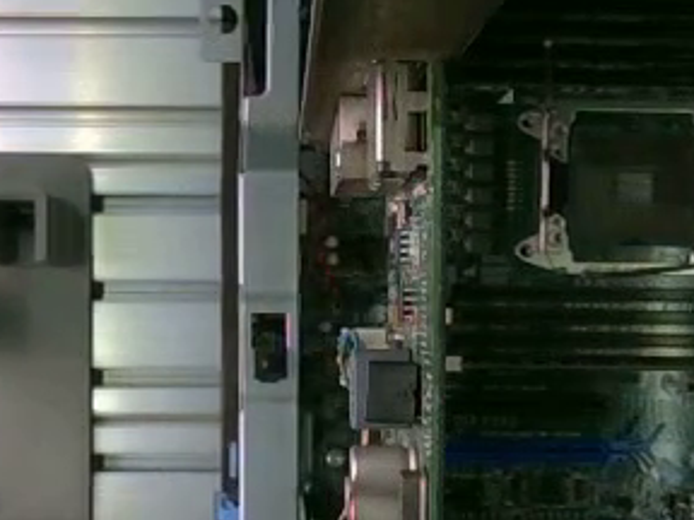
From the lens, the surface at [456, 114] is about 16.8 inches away.
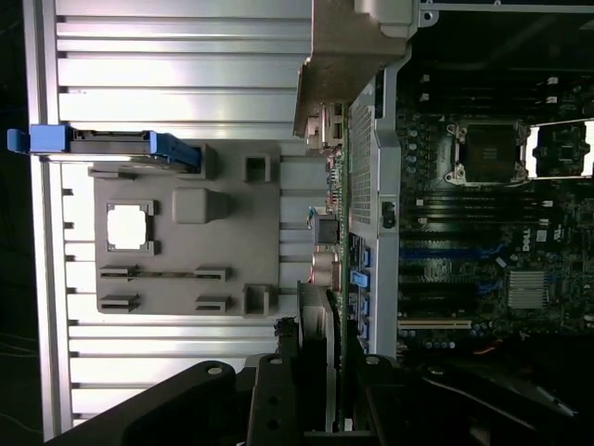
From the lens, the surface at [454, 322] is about 16.6 inches away.
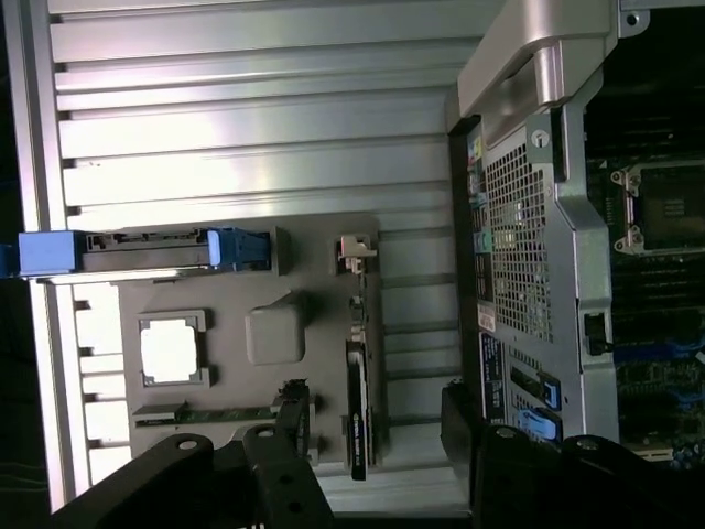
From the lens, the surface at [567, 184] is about 8.4 inches away.
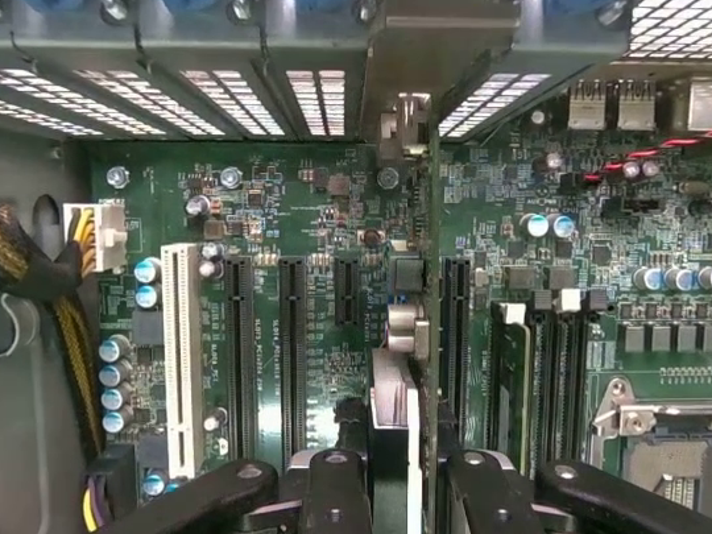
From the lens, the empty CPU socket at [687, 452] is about 8.1 inches away.
